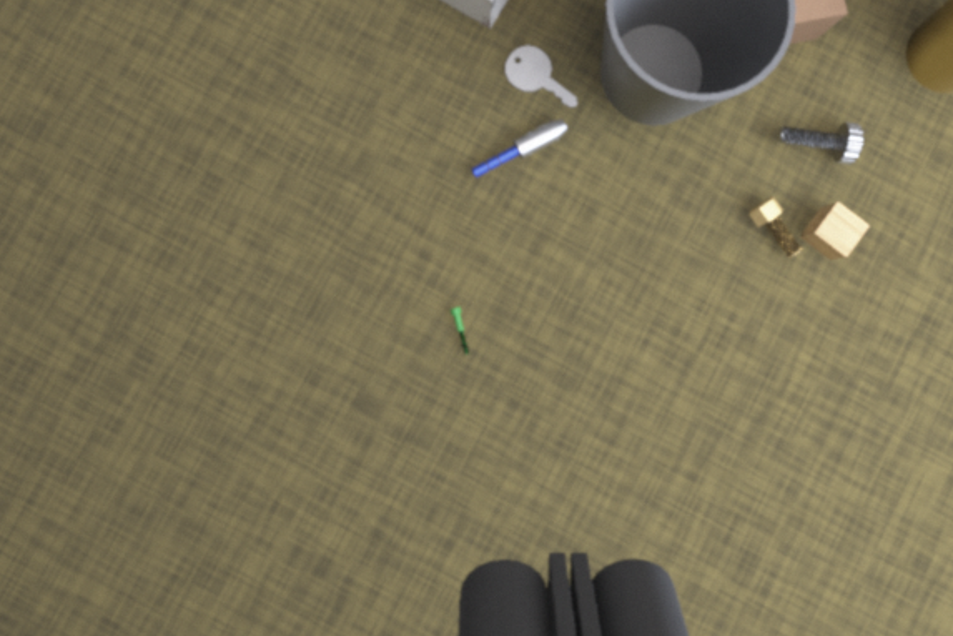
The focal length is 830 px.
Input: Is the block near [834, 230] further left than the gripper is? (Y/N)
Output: N
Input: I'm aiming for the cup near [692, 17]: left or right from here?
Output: Right, as far as I can tell.
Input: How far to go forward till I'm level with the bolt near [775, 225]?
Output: Approximately 14.7 in.
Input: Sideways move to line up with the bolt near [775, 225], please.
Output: 6.2 in to the right, more or less.
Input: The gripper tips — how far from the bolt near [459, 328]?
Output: The bolt near [459, 328] is 14.7 in away.
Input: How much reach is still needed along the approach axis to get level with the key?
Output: Approximately 16.4 in.
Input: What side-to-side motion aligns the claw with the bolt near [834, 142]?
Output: Around 7.5 in to the right.
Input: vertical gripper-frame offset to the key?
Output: 0.5 in up relative to the gripper axis.
